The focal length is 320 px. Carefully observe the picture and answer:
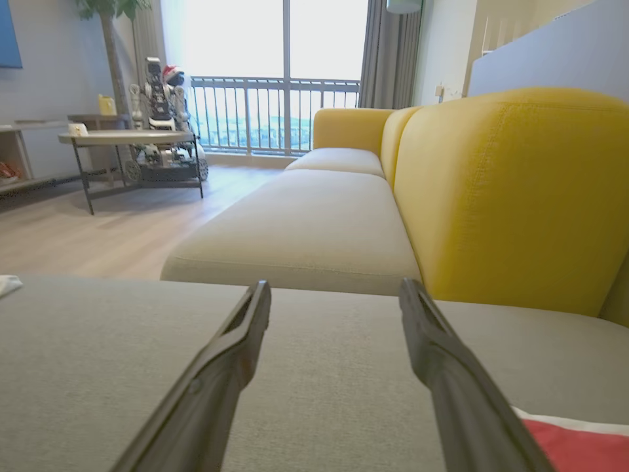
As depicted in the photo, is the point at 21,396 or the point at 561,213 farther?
the point at 561,213

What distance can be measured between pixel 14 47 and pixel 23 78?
0.731 ft

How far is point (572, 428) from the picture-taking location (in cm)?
21.1

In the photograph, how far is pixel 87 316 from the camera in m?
0.40

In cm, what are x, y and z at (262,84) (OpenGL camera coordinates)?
(-60.1, 175.2, -394.4)

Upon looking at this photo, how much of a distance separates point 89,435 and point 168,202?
2352 millimetres

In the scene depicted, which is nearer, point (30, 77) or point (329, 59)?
point (30, 77)

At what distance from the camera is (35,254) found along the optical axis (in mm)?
1532

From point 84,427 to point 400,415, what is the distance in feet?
0.84

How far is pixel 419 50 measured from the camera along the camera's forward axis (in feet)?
10.51

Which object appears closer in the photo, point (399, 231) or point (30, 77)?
point (399, 231)

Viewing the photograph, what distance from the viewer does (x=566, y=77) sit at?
2.558 ft

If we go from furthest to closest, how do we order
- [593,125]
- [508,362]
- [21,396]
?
1. [593,125]
2. [508,362]
3. [21,396]

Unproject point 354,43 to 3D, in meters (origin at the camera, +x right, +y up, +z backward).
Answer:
(0.433, 2.078, -3.638)

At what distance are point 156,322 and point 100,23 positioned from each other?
3986 millimetres

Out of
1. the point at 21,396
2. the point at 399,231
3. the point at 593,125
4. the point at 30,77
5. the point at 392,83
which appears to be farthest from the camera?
the point at 392,83

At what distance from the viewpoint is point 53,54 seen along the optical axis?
9.078ft

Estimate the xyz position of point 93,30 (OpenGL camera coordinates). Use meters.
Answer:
(-2.047, 1.903, -3.155)

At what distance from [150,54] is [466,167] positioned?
420.3 cm

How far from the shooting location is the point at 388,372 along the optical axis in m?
0.30

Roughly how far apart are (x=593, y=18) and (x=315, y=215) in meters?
0.78

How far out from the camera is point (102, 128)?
9.204 ft

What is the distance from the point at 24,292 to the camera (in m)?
0.47
